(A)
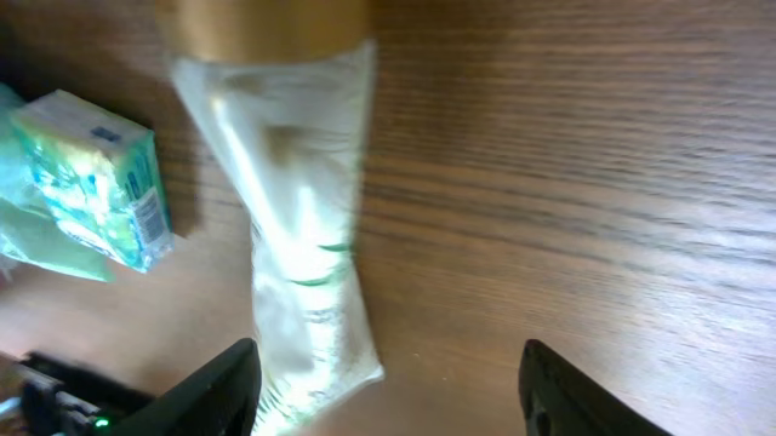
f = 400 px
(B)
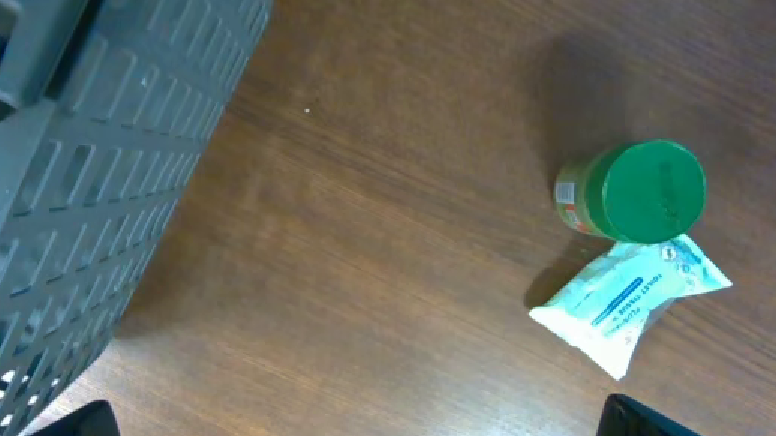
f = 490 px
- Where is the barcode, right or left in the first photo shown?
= left
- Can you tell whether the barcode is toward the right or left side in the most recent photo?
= right
